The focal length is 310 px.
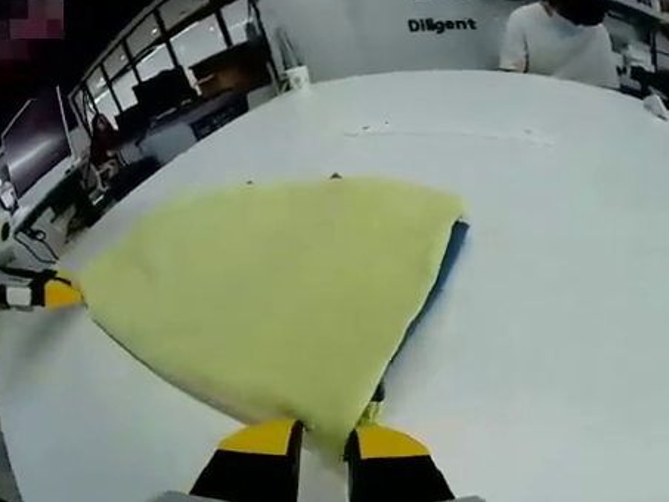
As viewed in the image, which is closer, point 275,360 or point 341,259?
point 275,360

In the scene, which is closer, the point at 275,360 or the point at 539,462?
the point at 539,462

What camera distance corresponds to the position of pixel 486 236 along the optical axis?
0.21 m

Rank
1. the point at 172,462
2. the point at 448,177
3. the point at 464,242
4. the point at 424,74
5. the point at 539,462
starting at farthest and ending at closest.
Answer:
the point at 424,74
the point at 448,177
the point at 464,242
the point at 172,462
the point at 539,462

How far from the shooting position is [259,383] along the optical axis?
0.15 metres

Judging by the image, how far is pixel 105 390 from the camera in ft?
0.56

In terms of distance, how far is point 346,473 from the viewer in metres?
0.11

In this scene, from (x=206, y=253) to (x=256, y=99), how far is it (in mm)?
2374

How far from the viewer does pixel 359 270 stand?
195mm

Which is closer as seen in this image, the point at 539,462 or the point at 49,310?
the point at 539,462

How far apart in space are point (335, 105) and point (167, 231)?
451 mm

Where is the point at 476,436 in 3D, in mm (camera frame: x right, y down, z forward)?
(65, 80, 110)

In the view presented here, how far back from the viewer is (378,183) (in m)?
0.27

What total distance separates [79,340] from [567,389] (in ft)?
1.27

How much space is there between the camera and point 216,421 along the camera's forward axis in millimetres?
140

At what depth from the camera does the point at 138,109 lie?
2.17 metres

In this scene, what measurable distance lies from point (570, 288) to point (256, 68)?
106.72 inches

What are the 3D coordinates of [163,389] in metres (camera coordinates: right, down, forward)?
(-0.109, 0.087, 0.163)

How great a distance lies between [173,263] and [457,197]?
254 mm

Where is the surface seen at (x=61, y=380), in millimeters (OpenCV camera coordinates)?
(-254, 114, 188)

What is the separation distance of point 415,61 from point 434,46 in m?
0.21

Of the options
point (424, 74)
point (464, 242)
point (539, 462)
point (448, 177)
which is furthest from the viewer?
point (424, 74)

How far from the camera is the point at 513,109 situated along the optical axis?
1.358 feet
